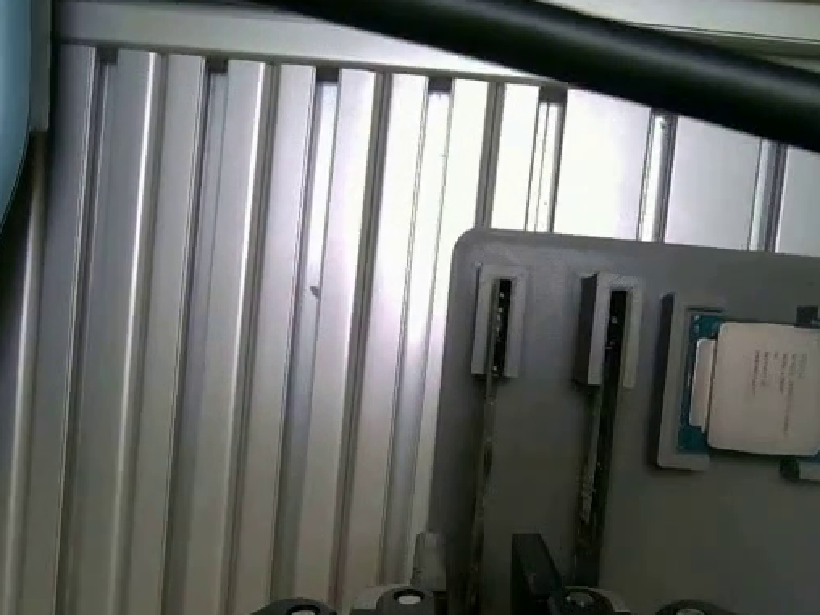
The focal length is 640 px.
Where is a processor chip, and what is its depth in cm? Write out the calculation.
Location: (772, 373)
Opposite edges: (765, 454), (775, 325)
Apparent size = sqrt((775 - 765)^2 + (454 - 325)^2) = 129 px
True size ≈ 4.2 cm
Depth = focal length * true size / apparent size = 640 * 4.2 / 129 = 20.8 cm
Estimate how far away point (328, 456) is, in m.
0.232
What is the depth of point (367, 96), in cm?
22.5
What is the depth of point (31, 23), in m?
0.196
